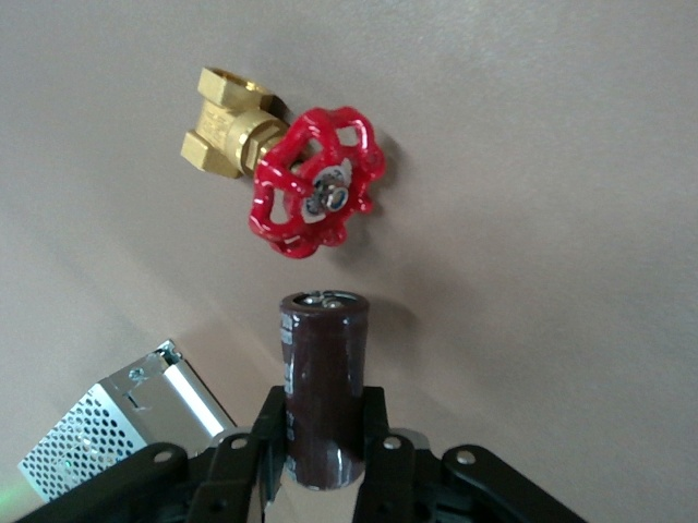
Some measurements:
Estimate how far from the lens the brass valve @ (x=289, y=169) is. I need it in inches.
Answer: Approximately 4.8 inches.
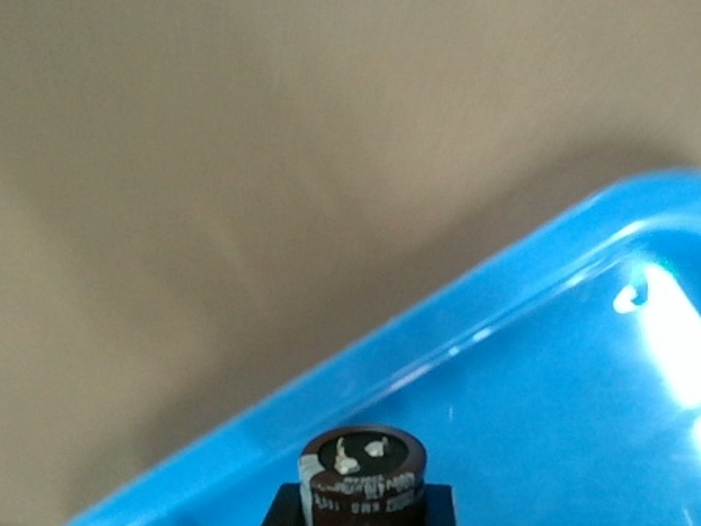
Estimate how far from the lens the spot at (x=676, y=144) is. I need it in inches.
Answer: Approximately 6.7 inches.
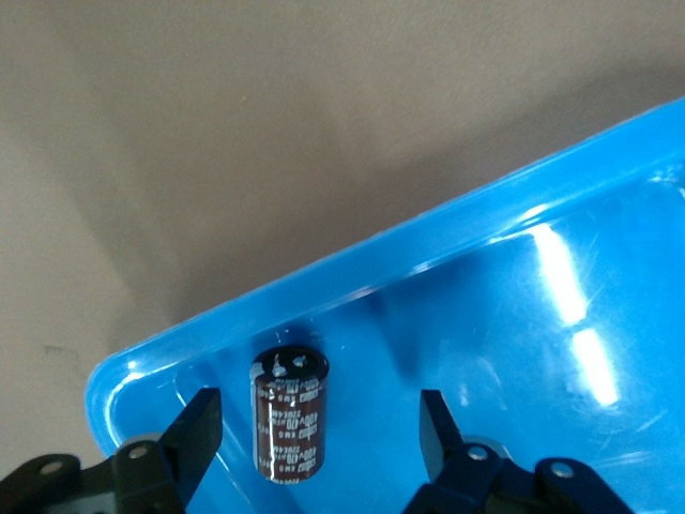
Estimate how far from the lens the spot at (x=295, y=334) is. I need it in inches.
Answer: Approximately 6.8 inches.
